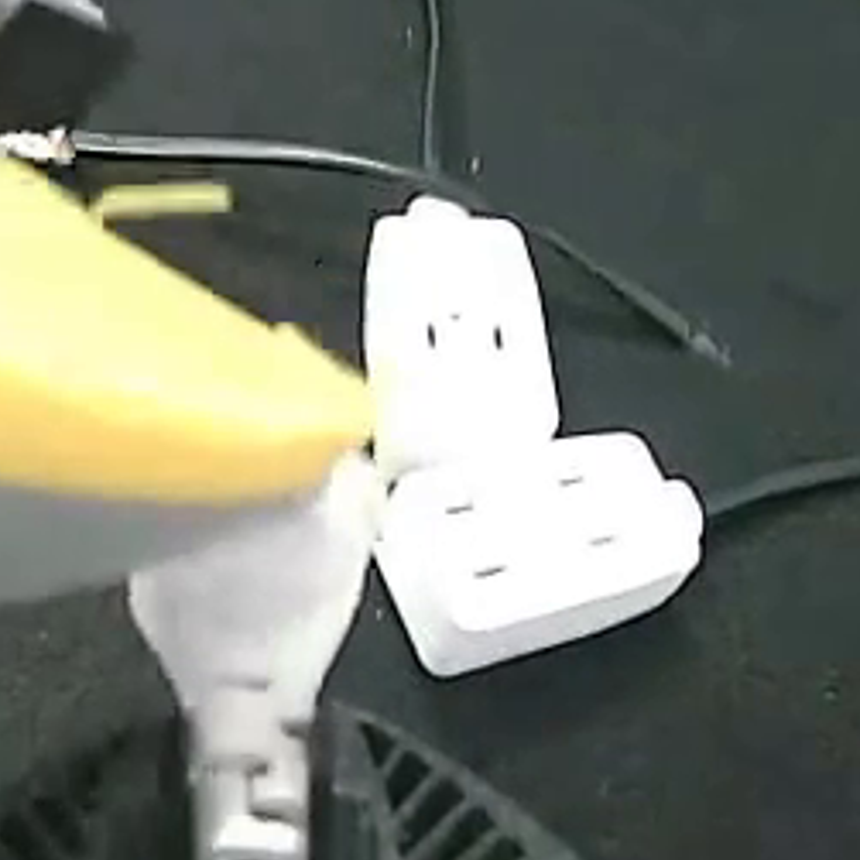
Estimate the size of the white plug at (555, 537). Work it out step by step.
Real size ≈ 5.4 cm
Edges: (389, 588), (694, 496)
Size in the image = √((694 - 389)² + (588 - 496)²) = 319 px
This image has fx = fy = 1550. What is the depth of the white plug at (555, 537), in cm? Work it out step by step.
Depth = focal length × real size / size in the image = 1550 × 5.4 / 319 = 26.2 cm
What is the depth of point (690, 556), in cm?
25.9
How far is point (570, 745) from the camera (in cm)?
25.9
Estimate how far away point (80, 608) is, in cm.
25.9
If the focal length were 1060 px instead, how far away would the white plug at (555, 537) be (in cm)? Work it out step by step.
Depth = focal length × real size / size in the image = 1060 × 5.4 / 319 = 17.9 cm
